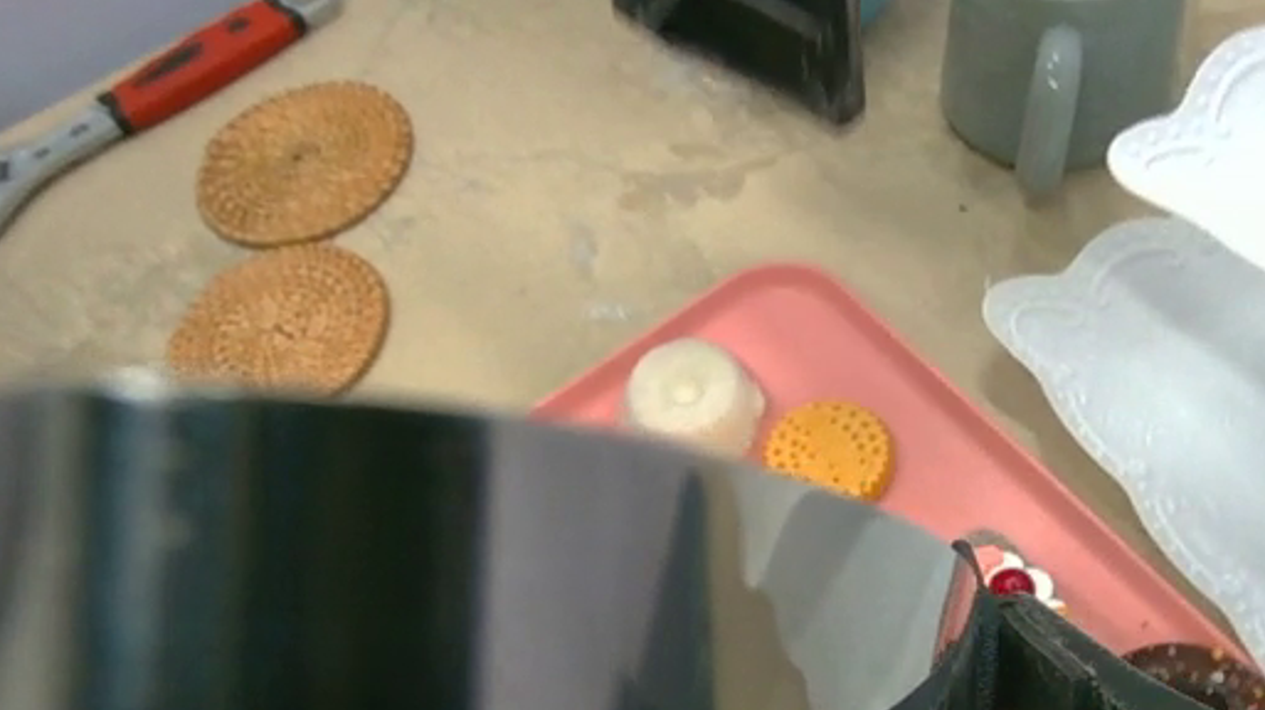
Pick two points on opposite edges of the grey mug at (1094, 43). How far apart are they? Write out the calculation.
Physical span ≈ 9.2 cm
Endpoints: (950, 26), (1178, 54)
Span in pixels = √((1178 - 950)² + (54 - 26)²) = 230 px
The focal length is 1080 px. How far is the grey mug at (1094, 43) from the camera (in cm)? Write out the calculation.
Distance from the camera = focal length · physical span / span in pixels = 1080 · 9.2 / 230 = 43.2 cm
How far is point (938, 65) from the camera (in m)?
0.509
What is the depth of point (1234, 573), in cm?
36.3
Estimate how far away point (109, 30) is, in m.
0.599
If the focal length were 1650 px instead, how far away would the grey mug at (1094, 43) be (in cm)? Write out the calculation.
Distance from the camera = focal length · physical span / span in pixels = 1650 · 9.2 / 230 = 66.0 cm
